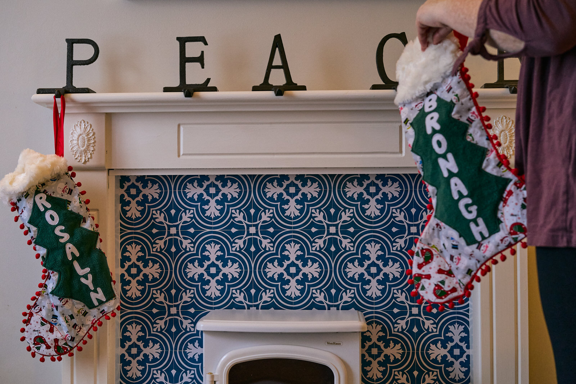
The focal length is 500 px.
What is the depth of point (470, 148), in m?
0.886
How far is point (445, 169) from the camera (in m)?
0.899
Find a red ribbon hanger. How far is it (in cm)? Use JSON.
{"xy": [59, 126], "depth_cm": 129.6}
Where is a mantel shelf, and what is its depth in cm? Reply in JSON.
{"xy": [250, 99], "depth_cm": 126.3}
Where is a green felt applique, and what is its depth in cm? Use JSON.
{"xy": [457, 171], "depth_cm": 88.9}
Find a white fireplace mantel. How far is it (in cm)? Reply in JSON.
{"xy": [246, 130], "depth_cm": 132.0}
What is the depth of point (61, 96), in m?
1.275
